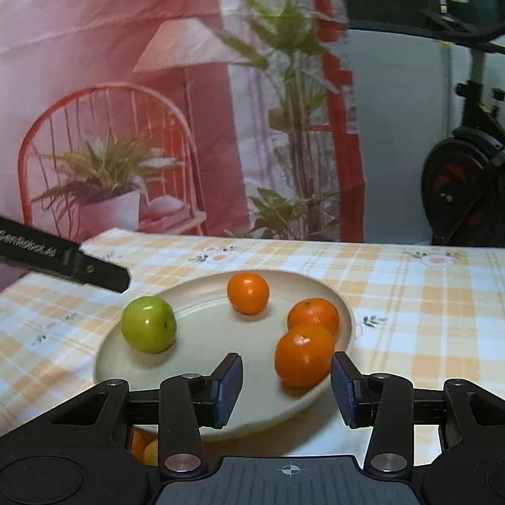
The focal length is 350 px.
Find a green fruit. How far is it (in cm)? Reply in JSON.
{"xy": [147, 321], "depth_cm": 24.9}
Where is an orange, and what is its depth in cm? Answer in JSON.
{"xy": [303, 353], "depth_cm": 20.8}
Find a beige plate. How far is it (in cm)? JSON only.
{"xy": [210, 330], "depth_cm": 29.0}
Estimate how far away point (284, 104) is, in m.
0.813
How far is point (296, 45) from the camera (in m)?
0.762
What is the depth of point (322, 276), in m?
0.364
